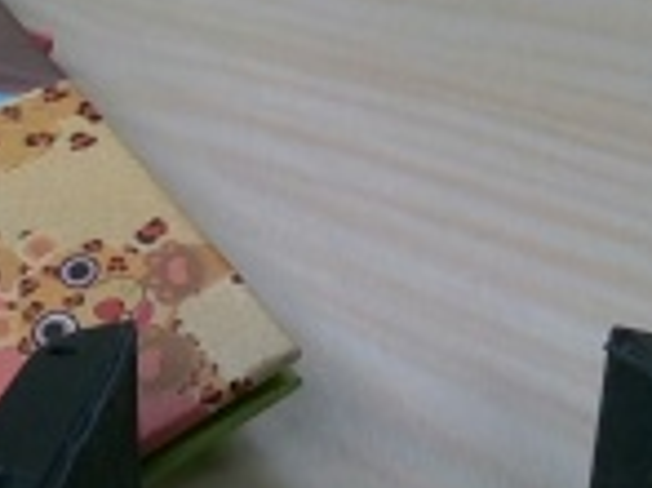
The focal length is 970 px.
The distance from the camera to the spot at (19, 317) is 0.127 m.
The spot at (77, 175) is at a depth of 0.154 m.
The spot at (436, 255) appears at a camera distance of 0.155 m.
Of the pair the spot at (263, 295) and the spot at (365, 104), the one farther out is the spot at (365, 104).
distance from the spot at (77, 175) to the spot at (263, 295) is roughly 0.036 m
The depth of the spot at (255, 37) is 0.187 m.
